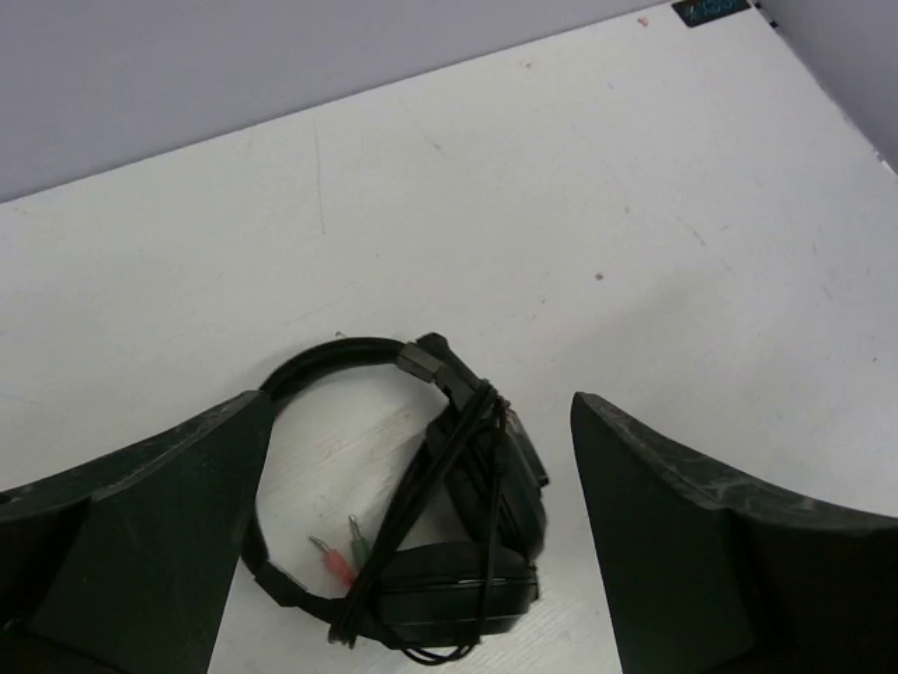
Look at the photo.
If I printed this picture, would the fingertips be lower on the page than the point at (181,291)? Yes.
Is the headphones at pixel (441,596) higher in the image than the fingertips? No.
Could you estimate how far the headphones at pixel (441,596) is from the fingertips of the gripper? Something like 153 mm.
